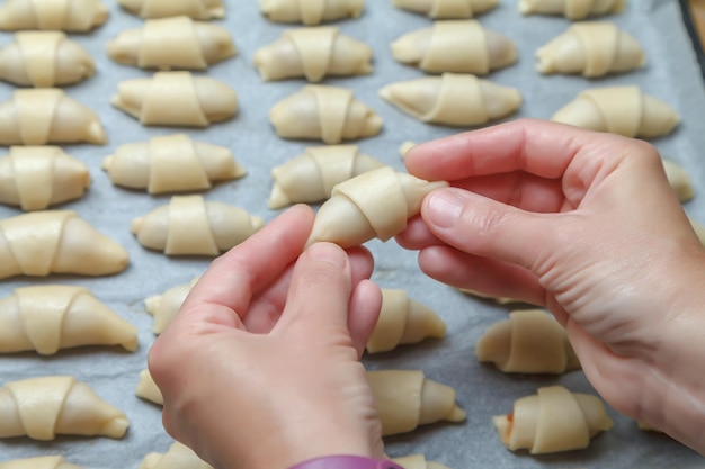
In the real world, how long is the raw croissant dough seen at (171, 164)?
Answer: Probably 7.5 cm.
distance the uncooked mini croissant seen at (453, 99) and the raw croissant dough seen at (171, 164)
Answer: Best guess: 15.7 cm.
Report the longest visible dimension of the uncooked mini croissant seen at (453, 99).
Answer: I make the uncooked mini croissant seen at (453, 99) about 7.8 cm.
